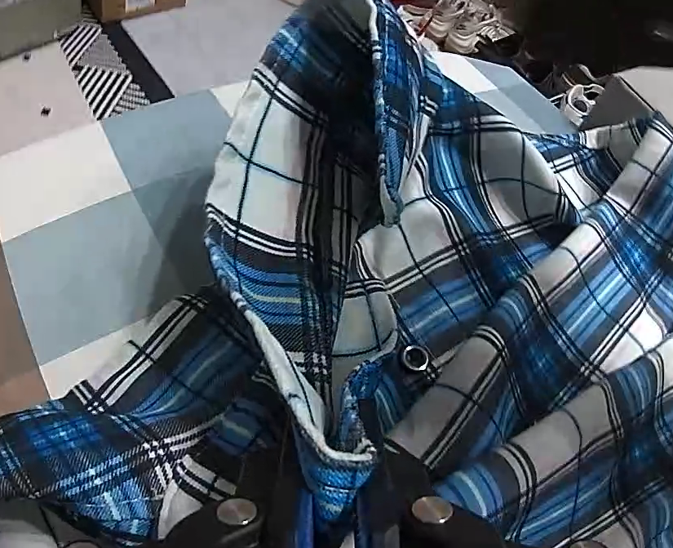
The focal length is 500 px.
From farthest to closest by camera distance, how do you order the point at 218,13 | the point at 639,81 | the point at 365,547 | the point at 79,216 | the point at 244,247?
the point at 218,13 → the point at 639,81 → the point at 79,216 → the point at 244,247 → the point at 365,547

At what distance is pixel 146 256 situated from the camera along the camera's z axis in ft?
0.608

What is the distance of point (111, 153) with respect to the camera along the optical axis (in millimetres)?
208

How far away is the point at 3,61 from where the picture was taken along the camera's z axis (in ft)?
2.765

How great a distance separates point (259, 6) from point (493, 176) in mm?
1120

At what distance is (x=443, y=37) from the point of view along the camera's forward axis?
3.682ft

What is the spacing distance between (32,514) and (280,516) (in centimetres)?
9.8

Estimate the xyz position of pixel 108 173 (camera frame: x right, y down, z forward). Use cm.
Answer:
(-10.0, -4.5, 20.2)

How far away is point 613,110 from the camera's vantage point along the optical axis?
291 millimetres

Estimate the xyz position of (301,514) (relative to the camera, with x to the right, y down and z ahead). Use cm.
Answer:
(-0.6, 4.5, 8.5)

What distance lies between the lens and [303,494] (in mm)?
92

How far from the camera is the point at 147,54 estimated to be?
36.66 inches

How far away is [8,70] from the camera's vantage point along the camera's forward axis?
2.731 ft

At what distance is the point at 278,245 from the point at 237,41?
102.0 centimetres

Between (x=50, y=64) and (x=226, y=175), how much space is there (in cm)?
100.2

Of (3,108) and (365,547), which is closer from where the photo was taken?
(365,547)

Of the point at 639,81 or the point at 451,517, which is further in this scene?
the point at 639,81

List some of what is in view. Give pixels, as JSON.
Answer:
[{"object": "plaid shirt", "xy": [535, 305]}]
